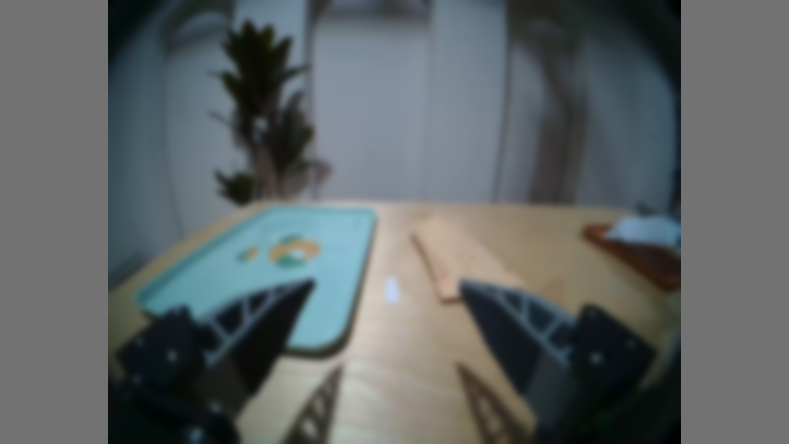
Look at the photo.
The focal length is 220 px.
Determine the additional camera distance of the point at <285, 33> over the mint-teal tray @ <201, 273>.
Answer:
0.85 m.
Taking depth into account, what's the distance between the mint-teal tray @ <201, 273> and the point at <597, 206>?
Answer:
2.52 m.
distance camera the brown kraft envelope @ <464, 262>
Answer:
0.25 m.
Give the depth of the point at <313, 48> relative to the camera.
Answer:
1.30 m.
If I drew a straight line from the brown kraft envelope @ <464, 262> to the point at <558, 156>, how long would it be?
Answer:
2.06 m.
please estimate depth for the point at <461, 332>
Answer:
0.18 m.
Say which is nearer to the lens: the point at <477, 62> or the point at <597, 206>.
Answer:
The point at <477, 62>.
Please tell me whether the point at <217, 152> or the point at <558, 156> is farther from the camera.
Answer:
The point at <558, 156>.
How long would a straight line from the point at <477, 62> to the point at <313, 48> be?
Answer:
1.08 m.
